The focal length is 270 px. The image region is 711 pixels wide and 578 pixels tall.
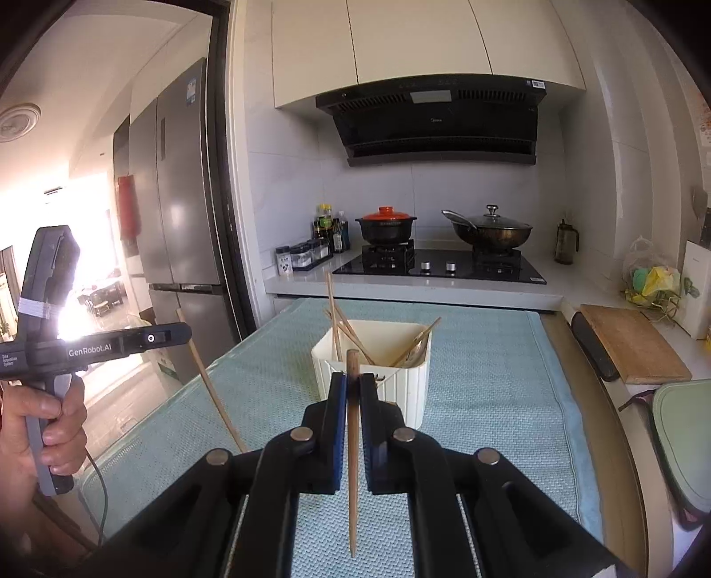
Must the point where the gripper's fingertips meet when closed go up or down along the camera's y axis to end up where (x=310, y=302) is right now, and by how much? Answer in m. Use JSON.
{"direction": "up", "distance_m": 0.055}

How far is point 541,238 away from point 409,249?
66.3 centimetres

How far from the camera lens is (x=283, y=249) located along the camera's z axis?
3.266ft

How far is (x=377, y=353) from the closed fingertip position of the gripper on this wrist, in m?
0.33

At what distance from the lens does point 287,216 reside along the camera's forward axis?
3.604 feet

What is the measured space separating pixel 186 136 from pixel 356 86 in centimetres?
72.1

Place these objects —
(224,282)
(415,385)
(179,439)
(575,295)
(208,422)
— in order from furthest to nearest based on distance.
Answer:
(224,282)
(575,295)
(208,422)
(179,439)
(415,385)

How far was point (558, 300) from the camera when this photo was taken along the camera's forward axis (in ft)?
2.04

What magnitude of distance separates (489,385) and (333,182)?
124.0 centimetres

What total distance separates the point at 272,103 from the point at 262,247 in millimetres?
641

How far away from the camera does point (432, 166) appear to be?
3.672ft

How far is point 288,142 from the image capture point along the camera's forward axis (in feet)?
3.38

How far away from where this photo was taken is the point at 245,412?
439 mm

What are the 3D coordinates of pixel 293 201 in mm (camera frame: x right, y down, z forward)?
(-255, -475, 1135)

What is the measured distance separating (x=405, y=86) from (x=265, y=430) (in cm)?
108.8

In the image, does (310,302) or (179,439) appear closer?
(179,439)

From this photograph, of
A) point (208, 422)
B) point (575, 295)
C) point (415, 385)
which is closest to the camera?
point (415, 385)

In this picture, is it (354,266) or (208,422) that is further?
(354,266)

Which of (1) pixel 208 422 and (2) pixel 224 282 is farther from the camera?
(2) pixel 224 282

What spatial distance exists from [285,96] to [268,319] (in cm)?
94.6

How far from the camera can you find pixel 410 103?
852 millimetres

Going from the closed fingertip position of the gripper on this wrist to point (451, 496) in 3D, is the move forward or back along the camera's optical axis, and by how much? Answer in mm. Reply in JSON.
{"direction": "back", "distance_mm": 77}

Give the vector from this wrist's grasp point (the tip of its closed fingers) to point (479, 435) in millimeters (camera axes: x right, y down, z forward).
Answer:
(190, 153, 214)

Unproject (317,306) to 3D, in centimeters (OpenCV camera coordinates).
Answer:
(-10.8, -0.5, 86.7)

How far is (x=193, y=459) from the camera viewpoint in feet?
1.08

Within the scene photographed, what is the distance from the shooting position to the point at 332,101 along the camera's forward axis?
2.713ft

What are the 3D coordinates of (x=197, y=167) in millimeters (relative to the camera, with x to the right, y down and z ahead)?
(-608, -557, 855)
